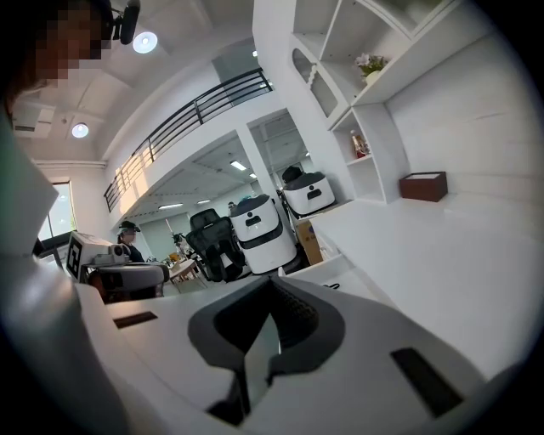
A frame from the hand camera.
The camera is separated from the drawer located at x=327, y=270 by 442 millimeters.
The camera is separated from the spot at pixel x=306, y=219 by 1144 millimeters.
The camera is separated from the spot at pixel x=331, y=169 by 1482 millimeters.
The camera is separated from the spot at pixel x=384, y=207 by 500 millimeters.
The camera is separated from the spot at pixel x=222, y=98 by 2048 millimeters.
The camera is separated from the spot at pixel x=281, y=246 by 1390 millimeters.
